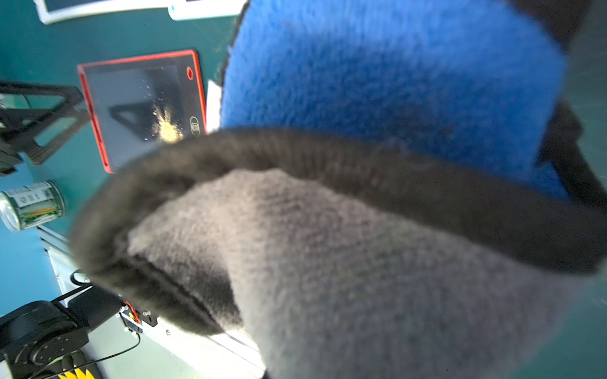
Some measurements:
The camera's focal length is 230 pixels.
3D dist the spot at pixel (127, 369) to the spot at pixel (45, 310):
12.1 in
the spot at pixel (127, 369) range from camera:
23.3 in
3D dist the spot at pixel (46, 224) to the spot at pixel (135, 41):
21.1 in
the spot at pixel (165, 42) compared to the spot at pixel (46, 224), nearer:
the spot at pixel (165, 42)
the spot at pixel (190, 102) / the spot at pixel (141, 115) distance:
3.6 in
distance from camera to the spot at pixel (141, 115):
11.6 in
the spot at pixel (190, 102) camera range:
9.9 in
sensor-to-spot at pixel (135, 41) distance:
10.3 in
